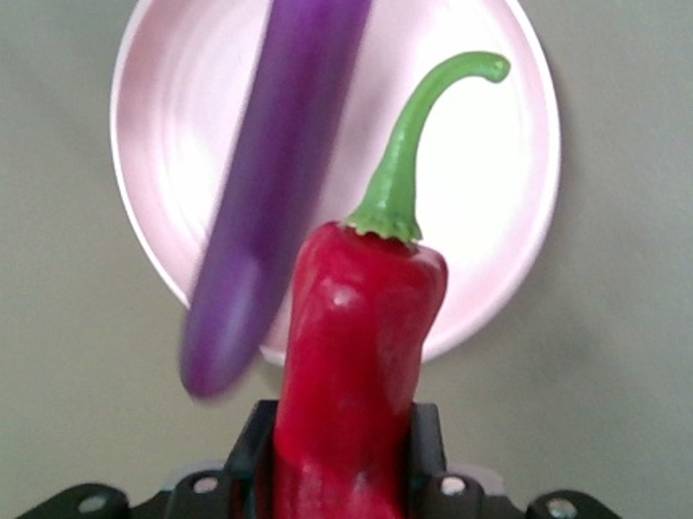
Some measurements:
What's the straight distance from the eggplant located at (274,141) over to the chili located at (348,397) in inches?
5.3
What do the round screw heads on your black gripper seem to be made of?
Shiny metal
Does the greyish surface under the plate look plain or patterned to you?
Plain, with no pattern
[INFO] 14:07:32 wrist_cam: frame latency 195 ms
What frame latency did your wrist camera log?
195 ms
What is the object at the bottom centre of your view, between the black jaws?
It is a red chili pepper with a curved green stem.
